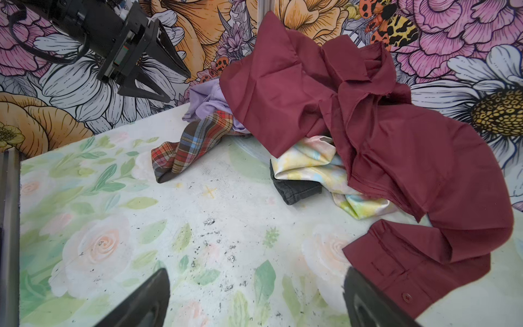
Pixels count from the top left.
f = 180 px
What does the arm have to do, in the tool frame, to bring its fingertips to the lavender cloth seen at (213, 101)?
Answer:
left 8.3cm, up 4.2cm and forward 33.1cm
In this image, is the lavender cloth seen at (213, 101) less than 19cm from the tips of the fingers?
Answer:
nope
